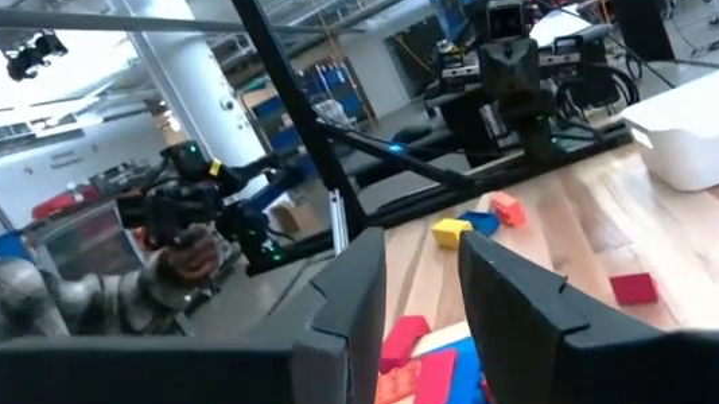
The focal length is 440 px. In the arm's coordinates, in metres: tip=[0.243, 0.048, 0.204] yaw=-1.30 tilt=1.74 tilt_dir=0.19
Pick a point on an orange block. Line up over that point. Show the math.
Orange block: at (397, 383)
Spot straight below the gripper: below the image
Gap right in the image ~ -0.085 m
Gap up in the image ~ 0.233 m
Image right, in the arm's axes = (cos(yaw), sin(yaw)) = (cos(-1.30), sin(-1.30)) = (0.267, -0.964)
Image up, in the arm's axes = (-sin(yaw), cos(yaw)) = (0.964, 0.267)
Move = gap right * image right + gap up * image up = -0.085 * (0.267, -0.964) + 0.233 * (0.964, 0.267) = (0.202, 0.144) m
Target = tip + move = (0.243, 0.048) + (0.202, 0.144) = (0.445, 0.192) m
Distance to move = sqrt(0.202**2 + 0.144**2) = 0.248 m
Lined up before the move (within 0.02 m)? 0.248 >= 0.02, so no
